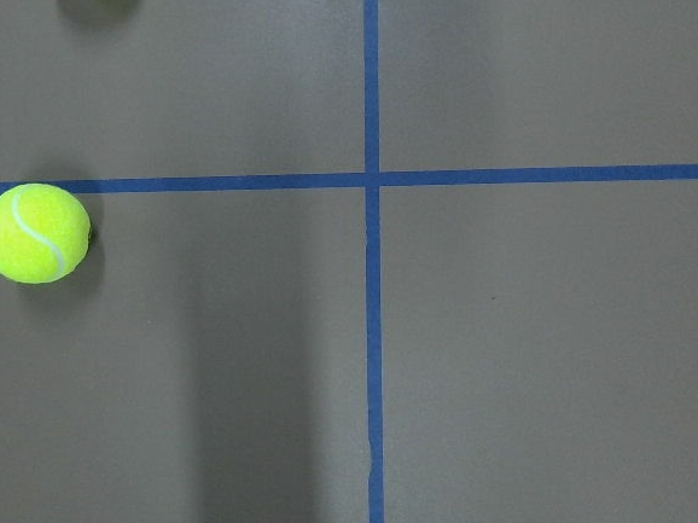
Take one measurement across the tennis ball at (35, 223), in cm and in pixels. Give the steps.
Actual size ≈ 6.5 cm
Opposite edges: (35, 184), (35, 283)
Apparent size = 283 − 184 = 99 px
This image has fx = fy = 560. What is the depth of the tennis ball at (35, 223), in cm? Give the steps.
Depth = focal length × actual size ÷ apparent size = 560 × 6.5 ÷ 99 = 36.8 cm
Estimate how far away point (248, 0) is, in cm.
40.8
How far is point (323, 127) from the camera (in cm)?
39.9
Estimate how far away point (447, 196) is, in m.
0.388
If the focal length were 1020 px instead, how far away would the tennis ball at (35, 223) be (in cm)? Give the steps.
Depth = focal length × actual size ÷ apparent size = 1020 × 6.5 ÷ 99 = 67.0 cm
